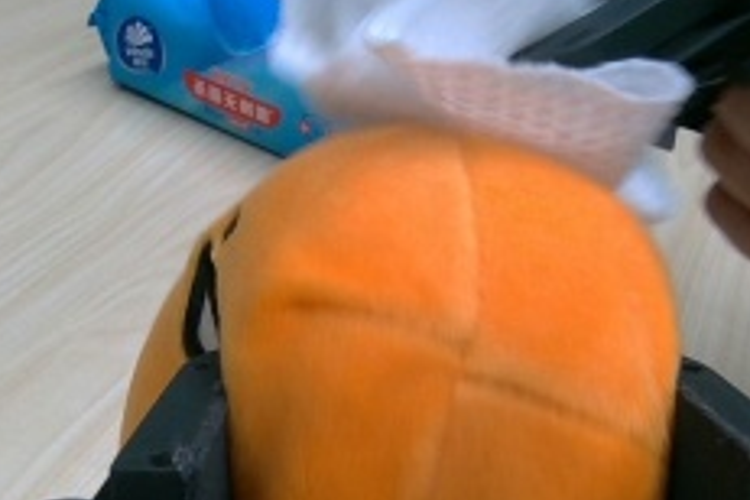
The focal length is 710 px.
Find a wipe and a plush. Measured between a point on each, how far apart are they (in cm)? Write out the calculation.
Wipe: at (404, 34), depth ≈ 10.6 cm
Plush: at (446, 297), depth ≈ 7.7 cm
Gap across the image ≈ 4.2 cm
Depth gap = 10.6 − 7.7 = 2.9 cm
Total distance = √(gap across the image² + depth gap²) = √(4.2² + 2.9²) = 5.1 cm
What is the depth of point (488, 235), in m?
0.08
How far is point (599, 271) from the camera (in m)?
0.08
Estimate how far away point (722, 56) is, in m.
0.12
